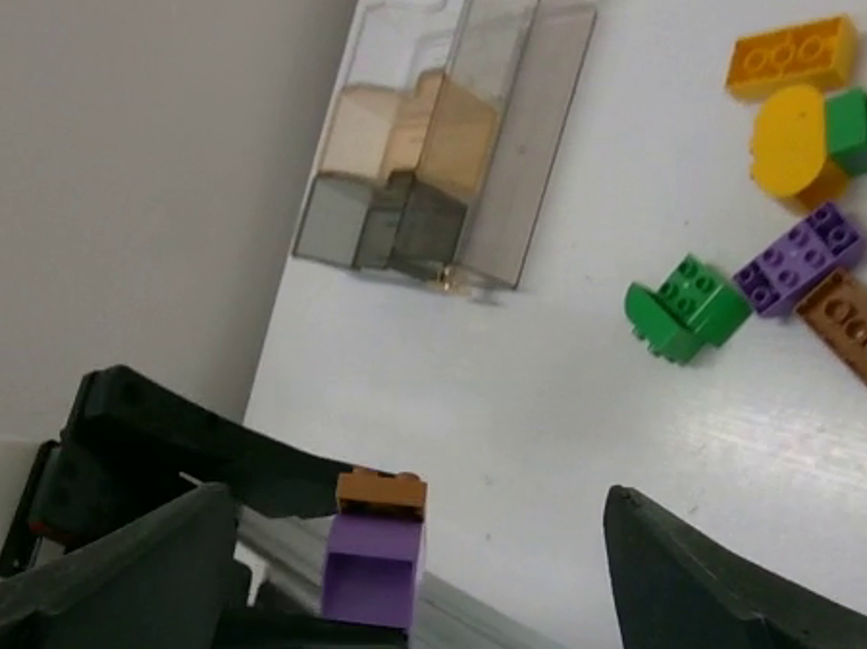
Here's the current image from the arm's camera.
Q: To reach the purple brick at pixel (821, 245) in this image, which way should the green brick at pixel (856, 120) go vertically?
A: Down.
Q: Say left or right: where is the green brick at pixel (856, 120) relative to the gripper in the picture?
A: Right.
Q: Is the purple brick at pixel (821, 245) left or right of the fingertips from this viewpoint?
A: Right.
